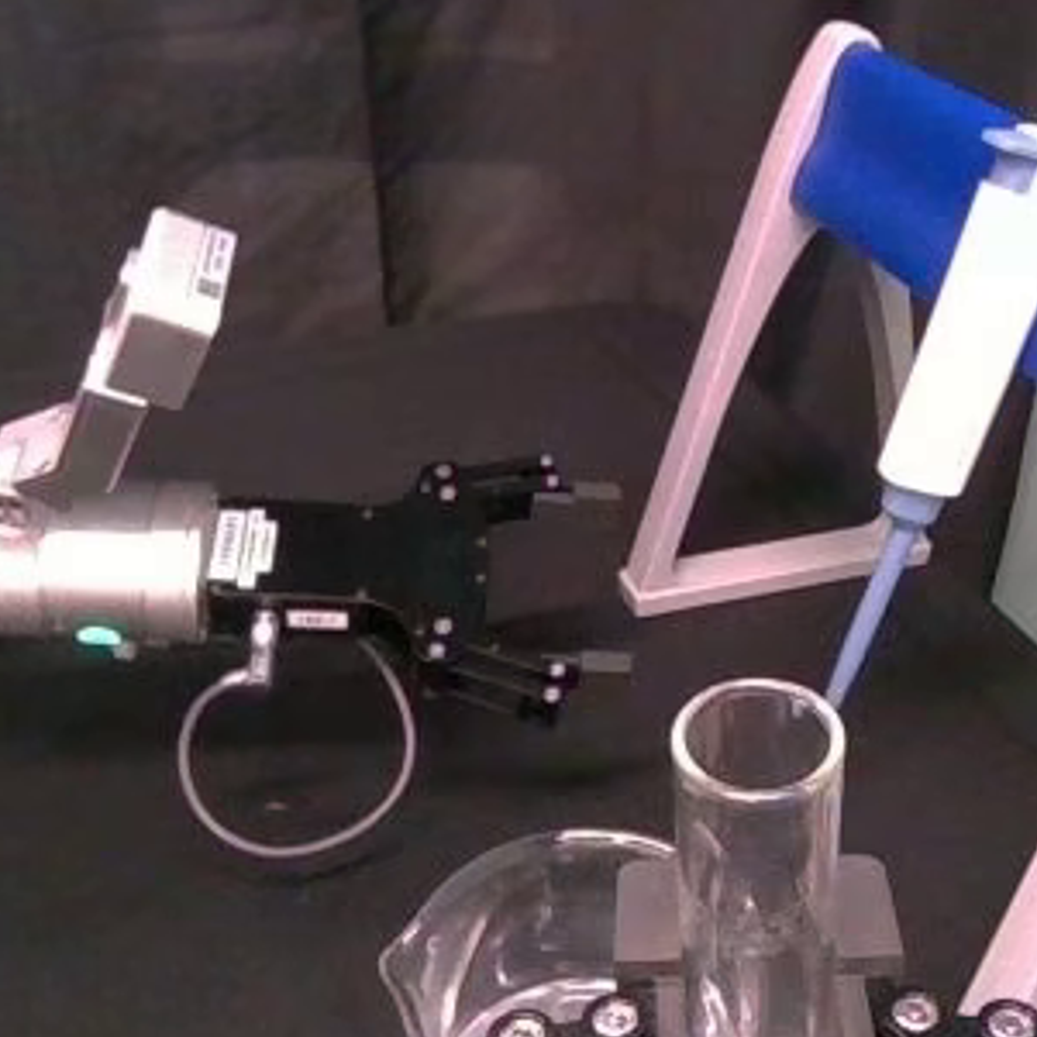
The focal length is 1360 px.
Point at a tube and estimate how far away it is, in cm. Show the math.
Pixel: (756, 738)
Edge pixels: (680, 928), (832, 928)
Size in pixels = 832 - 680 = 152 px
Physical size ≈ 1.5 cm
Distance = focal length * physical size / size in pixels = 1360 * 1.5 / 152 = 13.4 cm
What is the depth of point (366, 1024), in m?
0.45
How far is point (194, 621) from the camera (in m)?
0.46
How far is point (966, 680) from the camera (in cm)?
62.6
